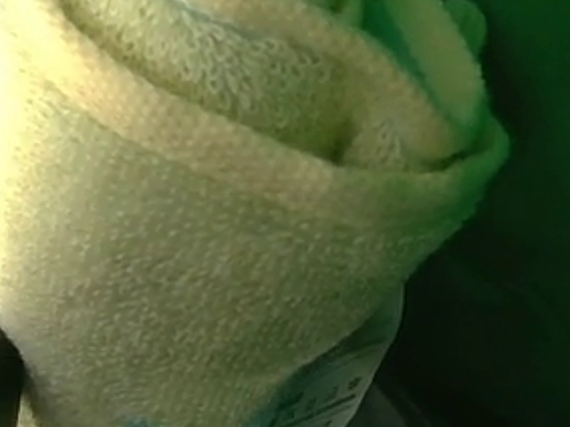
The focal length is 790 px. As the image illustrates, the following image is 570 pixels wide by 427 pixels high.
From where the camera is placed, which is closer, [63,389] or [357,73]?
[357,73]

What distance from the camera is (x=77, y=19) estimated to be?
0.085 metres

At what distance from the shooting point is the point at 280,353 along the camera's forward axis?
9.9 cm

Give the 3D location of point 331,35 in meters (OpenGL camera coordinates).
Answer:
(0.005, 0.019, -0.086)

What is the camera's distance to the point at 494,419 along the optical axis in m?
0.101

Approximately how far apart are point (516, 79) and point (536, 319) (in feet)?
0.110

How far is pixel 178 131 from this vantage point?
82 millimetres

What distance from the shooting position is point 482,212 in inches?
4.73

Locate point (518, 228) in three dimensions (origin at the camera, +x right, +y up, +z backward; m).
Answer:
(0.032, -0.002, -0.116)

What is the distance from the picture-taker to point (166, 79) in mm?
83

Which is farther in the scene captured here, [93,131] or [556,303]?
[556,303]

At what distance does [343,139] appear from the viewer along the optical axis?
9.0 cm

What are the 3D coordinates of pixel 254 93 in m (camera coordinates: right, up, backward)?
(-0.003, 0.013, -0.085)

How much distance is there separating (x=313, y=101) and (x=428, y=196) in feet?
0.052

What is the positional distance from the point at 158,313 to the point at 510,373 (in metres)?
0.055

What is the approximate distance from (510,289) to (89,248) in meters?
0.061

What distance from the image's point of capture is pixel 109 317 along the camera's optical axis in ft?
0.324

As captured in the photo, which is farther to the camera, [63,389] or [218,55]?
[63,389]

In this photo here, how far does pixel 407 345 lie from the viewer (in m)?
0.136
